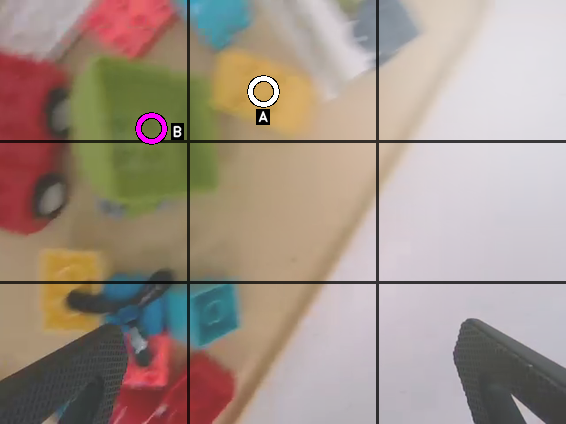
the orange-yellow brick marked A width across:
4 cm
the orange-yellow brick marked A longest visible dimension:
6 cm
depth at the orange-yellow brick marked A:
19 cm
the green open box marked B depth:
17 cm
